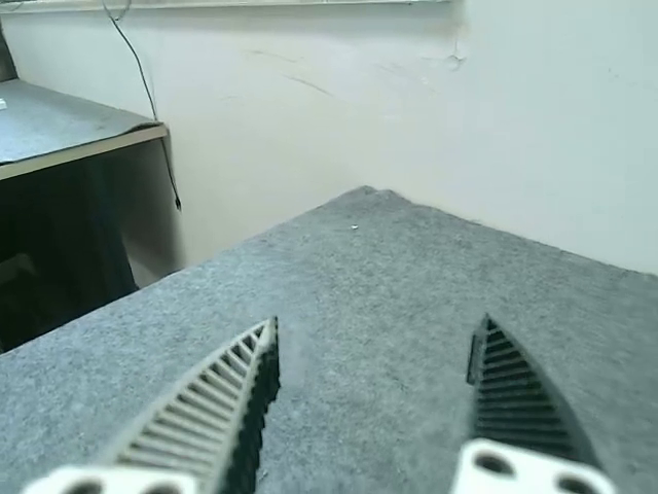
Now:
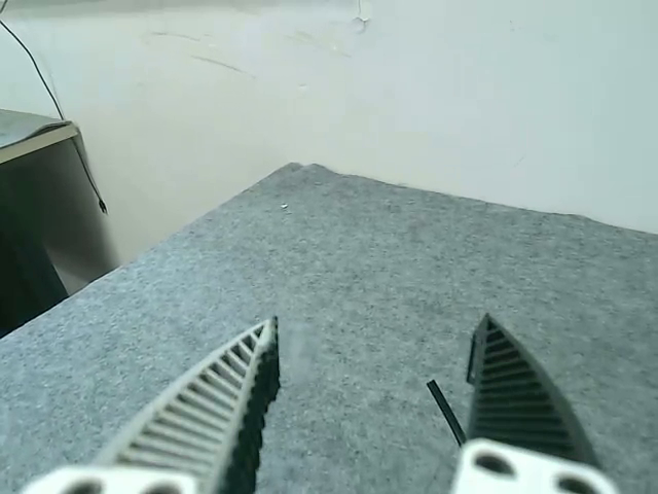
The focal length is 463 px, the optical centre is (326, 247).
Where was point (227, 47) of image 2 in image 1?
[320, 71]
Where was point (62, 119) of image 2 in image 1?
[155, 120]
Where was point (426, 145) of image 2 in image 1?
[504, 185]
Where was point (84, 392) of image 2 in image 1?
[154, 376]
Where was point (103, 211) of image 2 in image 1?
[178, 209]
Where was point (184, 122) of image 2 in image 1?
[268, 136]
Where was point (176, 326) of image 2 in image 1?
[242, 328]
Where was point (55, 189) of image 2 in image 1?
[138, 184]
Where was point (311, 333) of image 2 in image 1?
[370, 355]
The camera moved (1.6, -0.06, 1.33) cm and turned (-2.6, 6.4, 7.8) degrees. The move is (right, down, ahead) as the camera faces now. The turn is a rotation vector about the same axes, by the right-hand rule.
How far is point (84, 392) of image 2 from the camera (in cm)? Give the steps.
In image 1: (154, 376)
Lens distortion: small
Corrected for the turn = (154, 376) rotated by (2.6, -6.4, -7.8) degrees = (114, 386)
Shift in x = 114 − 84 = 30 px
Pixels from centre = 114 − 326 = -212 px
Depth = (focal length × move right − pixels from centre × move ahead) / shift = (463 × 1.6 − (-212) × 1.33) / 30 = (740.8 − (-281.96)) / 30 = 1022.76 / 30 = 34.1 cm
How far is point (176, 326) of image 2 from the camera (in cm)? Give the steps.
In image 1: (242, 328)
Lens distortion: small
Corrected for the turn = (242, 328) rotated by (2.6, -6.4, -7.8) degrees = (199, 323)
Shift in x = 199 − 176 = 23 px
Pixels from centre = 199 − 326 = -127 px
Depth = (focal length × move right − pixels from centre × move ahead) / shift = (463 × 1.6 − (-127) × 1.33) / 23 = (740.8 − (-168.91)) / 23 = 909.71 / 23 = 39.6 cm
